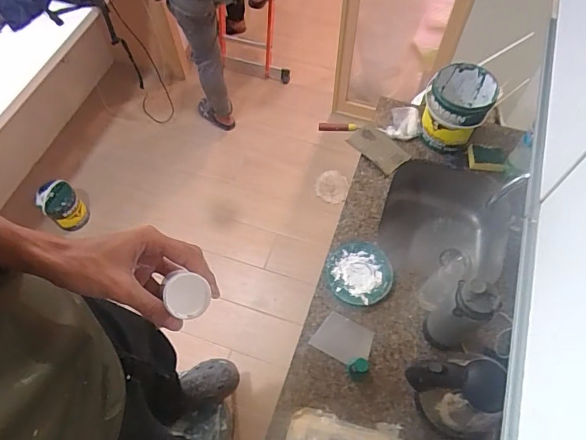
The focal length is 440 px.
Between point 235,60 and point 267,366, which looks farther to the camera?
point 235,60

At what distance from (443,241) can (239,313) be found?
986 mm

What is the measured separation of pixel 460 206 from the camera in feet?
4.58

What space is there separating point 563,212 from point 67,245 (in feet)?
2.69

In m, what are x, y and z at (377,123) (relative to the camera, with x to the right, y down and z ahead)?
(0.263, -0.302, 1.361)

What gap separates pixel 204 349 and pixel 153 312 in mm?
1647

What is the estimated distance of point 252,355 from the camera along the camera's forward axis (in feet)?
6.26

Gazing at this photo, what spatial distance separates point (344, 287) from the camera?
1104 mm

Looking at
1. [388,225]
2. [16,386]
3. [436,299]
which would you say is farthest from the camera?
[388,225]

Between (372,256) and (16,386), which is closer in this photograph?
(16,386)

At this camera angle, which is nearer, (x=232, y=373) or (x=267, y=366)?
(x=232, y=373)

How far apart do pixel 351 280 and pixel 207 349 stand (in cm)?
105.3

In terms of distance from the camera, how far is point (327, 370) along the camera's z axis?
1.02 metres

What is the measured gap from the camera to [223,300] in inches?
79.70

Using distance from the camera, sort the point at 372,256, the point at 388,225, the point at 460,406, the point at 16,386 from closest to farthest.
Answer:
the point at 16,386 → the point at 460,406 → the point at 372,256 → the point at 388,225

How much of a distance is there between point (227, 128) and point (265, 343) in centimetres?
125.0

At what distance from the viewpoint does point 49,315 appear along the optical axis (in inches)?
16.61

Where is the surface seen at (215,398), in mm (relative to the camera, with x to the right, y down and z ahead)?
(-231, 532, 1297)

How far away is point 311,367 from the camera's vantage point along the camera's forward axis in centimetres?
103.1

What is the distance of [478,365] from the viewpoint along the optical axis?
2.618 ft

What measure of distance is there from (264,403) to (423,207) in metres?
1.05

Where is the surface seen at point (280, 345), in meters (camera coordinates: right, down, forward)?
(-0.056, 0.555, 1.921)

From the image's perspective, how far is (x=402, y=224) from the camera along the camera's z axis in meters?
1.50
